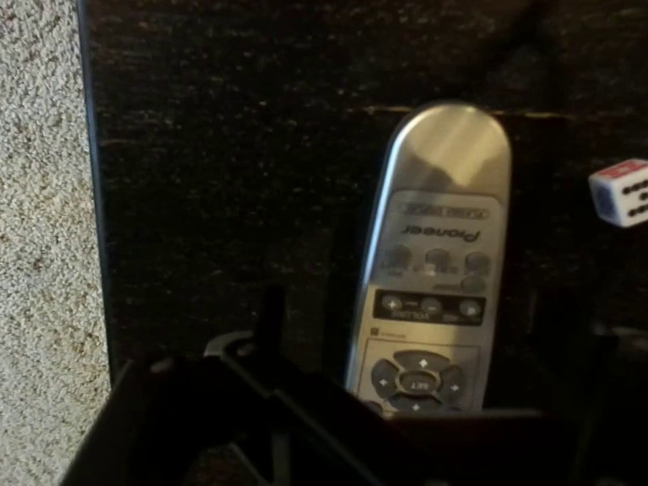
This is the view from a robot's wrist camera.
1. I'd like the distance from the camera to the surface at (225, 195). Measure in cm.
17.2
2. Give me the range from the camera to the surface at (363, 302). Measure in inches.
6.3
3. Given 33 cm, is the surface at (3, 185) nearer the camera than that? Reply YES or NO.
NO
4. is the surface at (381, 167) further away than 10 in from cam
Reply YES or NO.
NO
